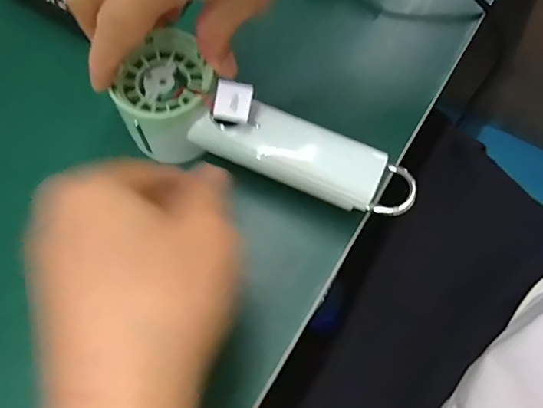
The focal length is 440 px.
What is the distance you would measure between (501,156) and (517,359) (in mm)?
1101

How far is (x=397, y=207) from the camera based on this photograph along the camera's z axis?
25.5cm

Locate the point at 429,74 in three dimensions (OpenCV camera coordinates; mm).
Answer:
(142, -117, 395)

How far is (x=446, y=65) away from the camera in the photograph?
0.386 meters

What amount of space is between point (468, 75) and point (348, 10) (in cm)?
91.2

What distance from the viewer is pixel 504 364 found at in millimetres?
301

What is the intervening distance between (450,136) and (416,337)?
20.6 cm

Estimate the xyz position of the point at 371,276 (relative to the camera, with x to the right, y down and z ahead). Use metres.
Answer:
(0.102, 0.074, 0.447)

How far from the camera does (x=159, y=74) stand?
27.1 cm

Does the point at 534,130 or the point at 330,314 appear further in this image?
the point at 534,130

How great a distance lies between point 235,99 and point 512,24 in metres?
0.974

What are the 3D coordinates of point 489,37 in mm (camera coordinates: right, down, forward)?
(514, -393, 1034)

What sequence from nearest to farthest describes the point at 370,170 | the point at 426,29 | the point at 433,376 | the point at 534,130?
the point at 370,170 < the point at 426,29 < the point at 433,376 < the point at 534,130

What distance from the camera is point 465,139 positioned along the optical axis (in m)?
0.467

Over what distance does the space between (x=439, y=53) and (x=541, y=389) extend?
27.2 centimetres

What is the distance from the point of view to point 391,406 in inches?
16.59

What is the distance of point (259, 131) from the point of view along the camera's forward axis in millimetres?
266

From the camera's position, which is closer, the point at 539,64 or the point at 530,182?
the point at 539,64

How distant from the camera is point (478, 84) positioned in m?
1.168

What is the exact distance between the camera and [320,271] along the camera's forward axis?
28.5 cm

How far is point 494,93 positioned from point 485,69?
9.3 centimetres

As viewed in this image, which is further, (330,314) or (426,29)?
(330,314)

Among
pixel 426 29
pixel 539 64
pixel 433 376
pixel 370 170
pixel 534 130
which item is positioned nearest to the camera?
pixel 370 170
